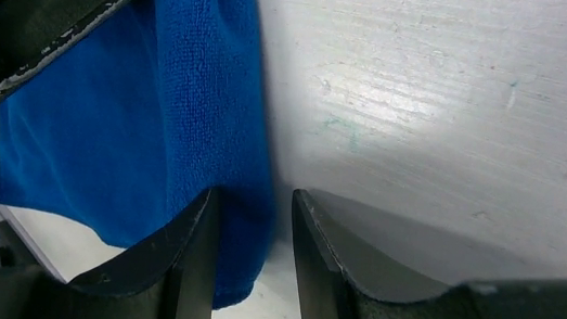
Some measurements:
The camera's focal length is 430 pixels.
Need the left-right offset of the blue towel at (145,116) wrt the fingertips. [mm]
48 millimetres left
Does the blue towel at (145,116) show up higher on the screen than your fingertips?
yes
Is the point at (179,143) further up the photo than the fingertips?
yes
